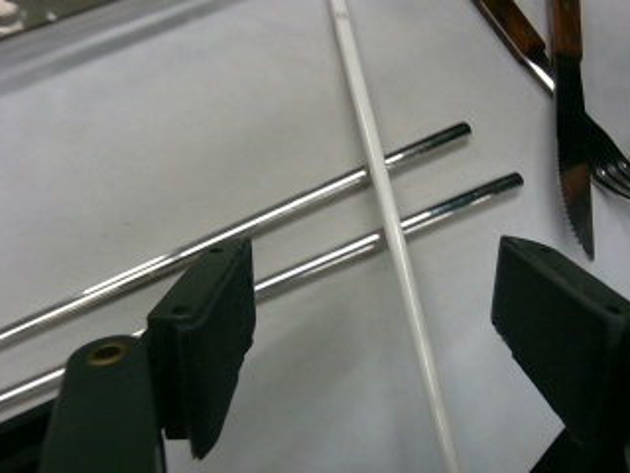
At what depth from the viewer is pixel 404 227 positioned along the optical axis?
0.524 ft

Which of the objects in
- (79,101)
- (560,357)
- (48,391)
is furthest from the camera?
(79,101)

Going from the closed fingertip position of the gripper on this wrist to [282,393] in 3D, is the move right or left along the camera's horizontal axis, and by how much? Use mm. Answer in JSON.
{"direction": "left", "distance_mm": 27}

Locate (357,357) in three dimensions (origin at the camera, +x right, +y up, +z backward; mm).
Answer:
(14, -39, -137)

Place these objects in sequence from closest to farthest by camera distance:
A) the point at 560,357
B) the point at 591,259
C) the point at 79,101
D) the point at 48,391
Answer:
the point at 560,357 < the point at 48,391 < the point at 591,259 < the point at 79,101

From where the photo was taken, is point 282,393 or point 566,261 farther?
point 282,393

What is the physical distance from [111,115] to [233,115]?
0.153 ft

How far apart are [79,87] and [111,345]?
14.6cm

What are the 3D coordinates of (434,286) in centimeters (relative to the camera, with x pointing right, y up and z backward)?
(4.3, -1.8, -15.0)

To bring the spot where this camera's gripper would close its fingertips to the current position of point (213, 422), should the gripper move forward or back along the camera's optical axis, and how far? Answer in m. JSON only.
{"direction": "back", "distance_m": 0.039}

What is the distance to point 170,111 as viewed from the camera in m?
0.17

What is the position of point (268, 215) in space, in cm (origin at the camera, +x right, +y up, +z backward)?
(-1.7, 0.8, -15.7)

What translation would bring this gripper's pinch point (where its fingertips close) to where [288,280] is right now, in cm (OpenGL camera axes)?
(-2.6, -0.9, -3.5)

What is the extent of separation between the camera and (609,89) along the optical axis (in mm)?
203

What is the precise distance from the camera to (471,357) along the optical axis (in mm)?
140

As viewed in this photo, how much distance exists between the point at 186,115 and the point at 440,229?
110 millimetres

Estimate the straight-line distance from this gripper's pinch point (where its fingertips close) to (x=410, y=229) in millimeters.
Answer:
52

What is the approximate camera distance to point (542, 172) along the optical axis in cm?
17.7

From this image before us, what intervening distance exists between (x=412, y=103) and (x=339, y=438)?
0.456 feet

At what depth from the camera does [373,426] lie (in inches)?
5.05

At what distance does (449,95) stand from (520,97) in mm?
36

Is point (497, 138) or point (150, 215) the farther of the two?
point (497, 138)

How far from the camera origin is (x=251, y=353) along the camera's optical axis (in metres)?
0.14

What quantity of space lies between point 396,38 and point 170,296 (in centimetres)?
18.0

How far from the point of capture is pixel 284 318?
14.1cm

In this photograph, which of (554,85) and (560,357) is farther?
(554,85)

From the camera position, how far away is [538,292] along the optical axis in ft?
0.27
